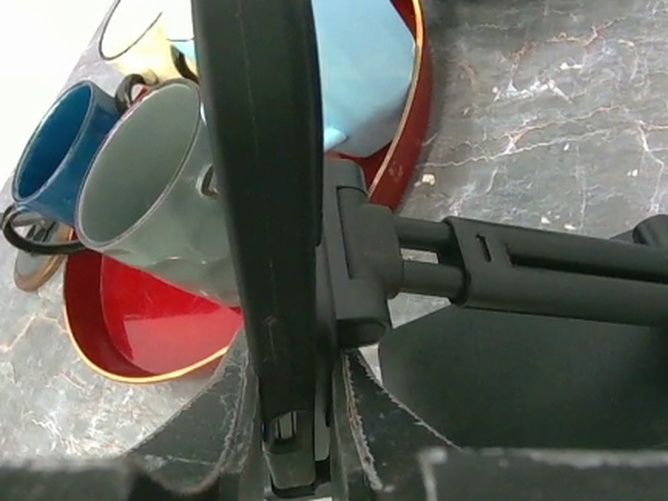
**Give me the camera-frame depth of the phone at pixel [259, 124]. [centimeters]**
7.1 centimeters

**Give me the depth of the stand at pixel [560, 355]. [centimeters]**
20.0 centimeters

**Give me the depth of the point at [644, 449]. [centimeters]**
17.4 centimeters

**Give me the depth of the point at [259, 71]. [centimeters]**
6.8 centimeters

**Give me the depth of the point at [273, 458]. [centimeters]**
11.9 centimeters

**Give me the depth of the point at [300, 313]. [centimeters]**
9.2 centimeters

